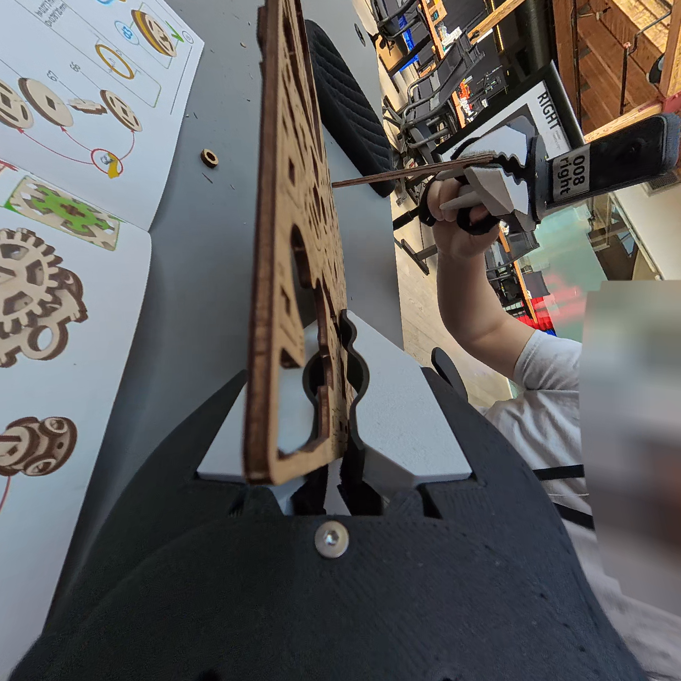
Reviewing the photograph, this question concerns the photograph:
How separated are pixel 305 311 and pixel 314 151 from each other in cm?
5.2

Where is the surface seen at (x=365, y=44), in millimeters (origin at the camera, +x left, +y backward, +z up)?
(-46, -522, 542)

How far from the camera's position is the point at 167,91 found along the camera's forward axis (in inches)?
5.85

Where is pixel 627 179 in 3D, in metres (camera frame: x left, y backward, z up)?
(-0.232, -0.231, 0.130)

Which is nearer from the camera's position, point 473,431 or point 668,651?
point 473,431

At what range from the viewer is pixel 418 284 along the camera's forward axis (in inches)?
108.68

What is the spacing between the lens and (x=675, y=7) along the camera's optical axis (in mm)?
3086

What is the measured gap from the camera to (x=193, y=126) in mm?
159

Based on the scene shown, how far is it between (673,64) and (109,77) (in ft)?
19.96

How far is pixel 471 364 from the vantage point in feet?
10.68

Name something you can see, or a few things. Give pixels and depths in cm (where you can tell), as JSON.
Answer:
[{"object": "laser-cut wooden parts sheet", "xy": [291, 206], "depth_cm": 5.3}, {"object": "small wooden ring", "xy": [209, 159]}]

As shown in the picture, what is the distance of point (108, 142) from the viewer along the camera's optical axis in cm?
11.6

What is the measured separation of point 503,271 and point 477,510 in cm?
463.7

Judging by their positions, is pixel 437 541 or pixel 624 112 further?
pixel 624 112

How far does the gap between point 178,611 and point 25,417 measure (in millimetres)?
67

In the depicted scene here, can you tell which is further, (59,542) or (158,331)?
(158,331)

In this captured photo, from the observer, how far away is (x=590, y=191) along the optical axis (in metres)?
0.25

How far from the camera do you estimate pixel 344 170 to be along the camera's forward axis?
0.30 m
